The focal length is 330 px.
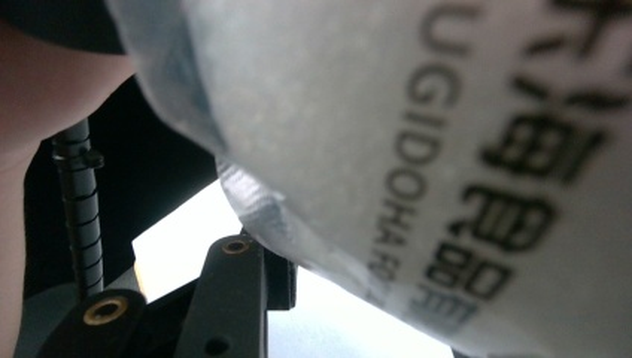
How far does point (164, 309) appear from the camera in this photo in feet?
0.25

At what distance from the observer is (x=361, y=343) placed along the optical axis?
21.9cm

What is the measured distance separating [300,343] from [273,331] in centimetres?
2.5

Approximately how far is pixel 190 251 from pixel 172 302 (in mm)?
283

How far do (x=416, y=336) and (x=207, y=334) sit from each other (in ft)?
0.61

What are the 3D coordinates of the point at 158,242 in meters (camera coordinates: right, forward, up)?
(-0.179, 0.368, -0.073)

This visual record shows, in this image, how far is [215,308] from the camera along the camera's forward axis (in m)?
0.07

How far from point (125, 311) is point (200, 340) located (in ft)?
0.07

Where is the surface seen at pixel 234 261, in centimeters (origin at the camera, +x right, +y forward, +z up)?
(-2.1, 8.3, -2.1)

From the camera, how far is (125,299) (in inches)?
2.83

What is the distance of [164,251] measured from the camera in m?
0.35

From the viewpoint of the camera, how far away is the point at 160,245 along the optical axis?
0.36 metres

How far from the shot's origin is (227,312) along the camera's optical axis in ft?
0.22

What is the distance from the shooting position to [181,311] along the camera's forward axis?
0.08 meters

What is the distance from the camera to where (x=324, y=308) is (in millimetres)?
246

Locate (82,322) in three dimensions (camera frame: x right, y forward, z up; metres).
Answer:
(-0.047, 0.065, -0.029)
